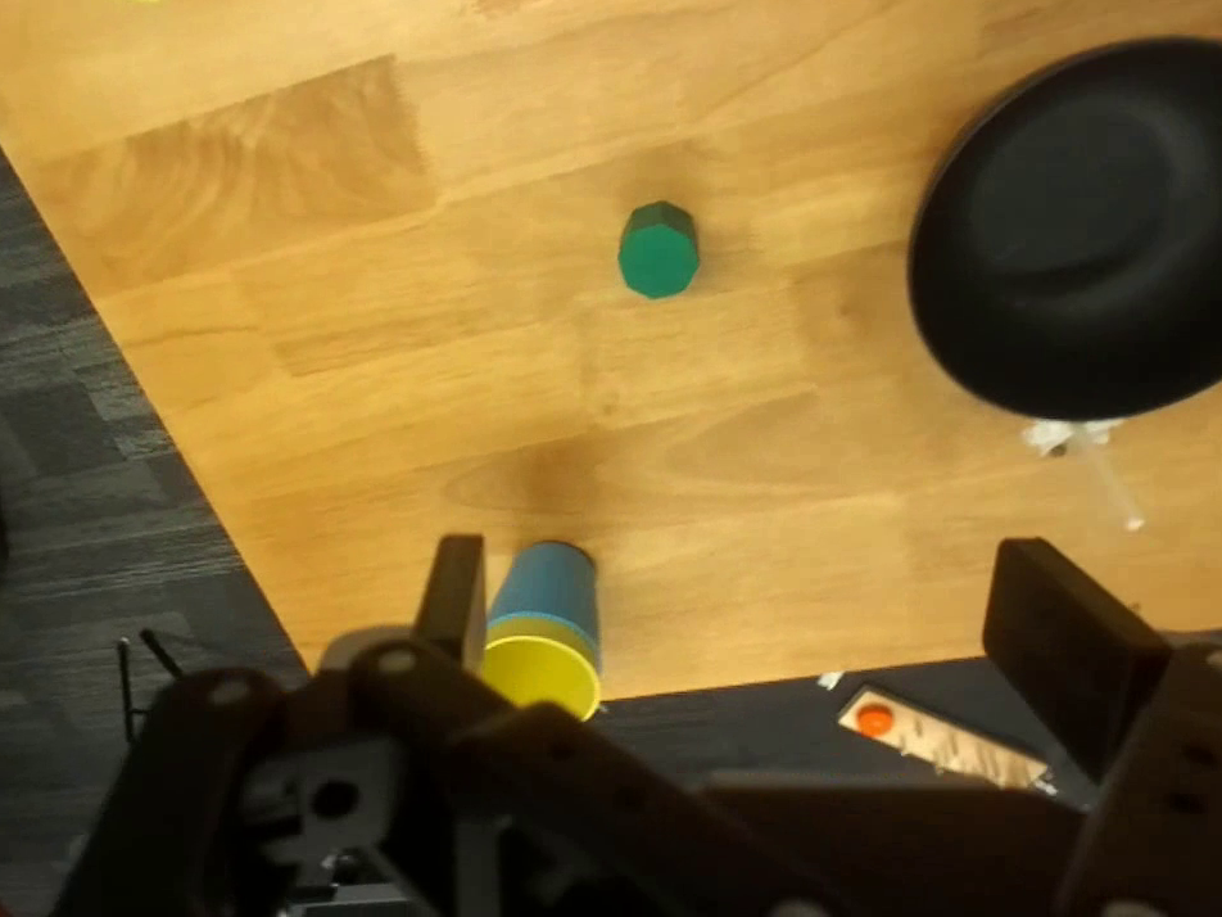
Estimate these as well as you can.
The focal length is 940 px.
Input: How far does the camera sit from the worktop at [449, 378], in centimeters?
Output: Around 56.3 centimeters.
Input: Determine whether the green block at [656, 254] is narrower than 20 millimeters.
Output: no
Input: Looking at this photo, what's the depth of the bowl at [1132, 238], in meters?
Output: Depth: 0.463 meters.
